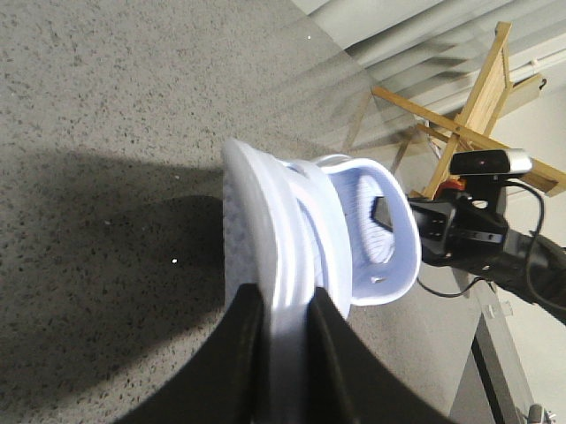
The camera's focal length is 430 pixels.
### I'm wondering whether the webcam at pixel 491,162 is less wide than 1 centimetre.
no

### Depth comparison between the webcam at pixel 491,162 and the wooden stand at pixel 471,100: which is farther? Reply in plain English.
Seen from the camera, of the webcam at pixel 491,162 and the wooden stand at pixel 471,100 the further one is the wooden stand.

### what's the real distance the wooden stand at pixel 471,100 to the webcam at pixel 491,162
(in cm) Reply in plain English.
Taking depth into account, the wooden stand at pixel 471,100 and the webcam at pixel 491,162 are 45.8 centimetres apart.

